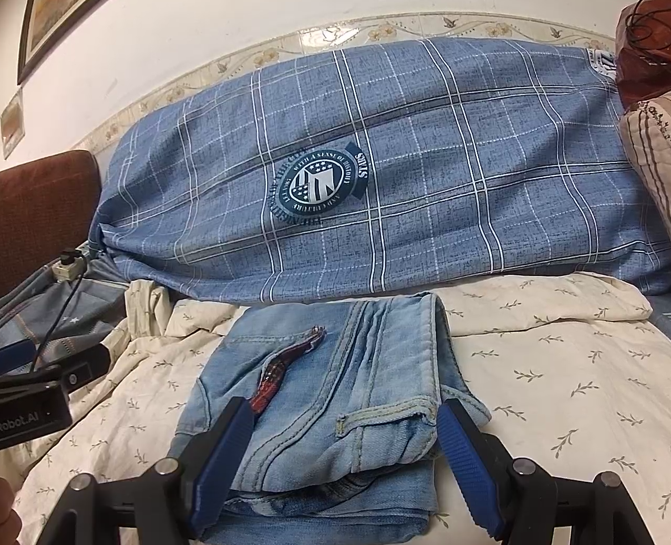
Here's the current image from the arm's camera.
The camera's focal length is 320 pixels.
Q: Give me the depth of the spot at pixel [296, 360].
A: 24.3 centimetres
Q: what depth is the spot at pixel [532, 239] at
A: 37.3 centimetres
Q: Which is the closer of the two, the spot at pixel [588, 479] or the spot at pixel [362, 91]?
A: the spot at pixel [588, 479]
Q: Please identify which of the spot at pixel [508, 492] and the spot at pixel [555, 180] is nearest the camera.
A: the spot at pixel [508, 492]
